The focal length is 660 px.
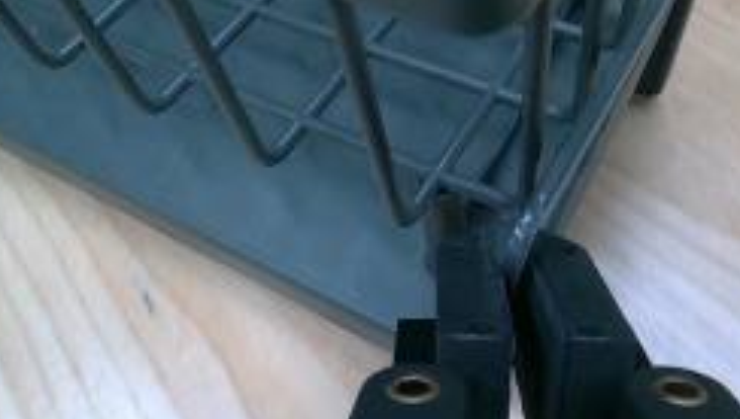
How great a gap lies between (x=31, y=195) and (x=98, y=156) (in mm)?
27

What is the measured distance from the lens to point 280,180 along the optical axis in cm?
15.7

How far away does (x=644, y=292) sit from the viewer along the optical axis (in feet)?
0.463

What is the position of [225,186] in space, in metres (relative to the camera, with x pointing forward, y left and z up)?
(0.161, 0.033, 0.005)

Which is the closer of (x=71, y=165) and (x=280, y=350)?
(x=280, y=350)

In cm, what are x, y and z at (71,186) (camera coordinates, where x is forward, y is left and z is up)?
(18.7, 7.9, 0.5)

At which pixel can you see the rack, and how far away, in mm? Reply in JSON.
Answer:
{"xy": [268, 189], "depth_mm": 156}

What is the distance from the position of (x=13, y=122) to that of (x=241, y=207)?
2.95 inches

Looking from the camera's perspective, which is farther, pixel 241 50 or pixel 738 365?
pixel 241 50

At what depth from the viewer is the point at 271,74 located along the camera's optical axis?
0.175 meters

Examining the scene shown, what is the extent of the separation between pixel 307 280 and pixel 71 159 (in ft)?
0.258

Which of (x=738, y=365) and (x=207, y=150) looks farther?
(x=207, y=150)

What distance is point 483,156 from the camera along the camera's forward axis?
0.460ft

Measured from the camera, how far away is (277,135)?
0.167 m

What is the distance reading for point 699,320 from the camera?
5.34 inches

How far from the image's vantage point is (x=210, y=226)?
0.509 ft

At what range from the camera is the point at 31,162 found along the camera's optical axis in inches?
7.42

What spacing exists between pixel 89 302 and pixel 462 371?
0.121m
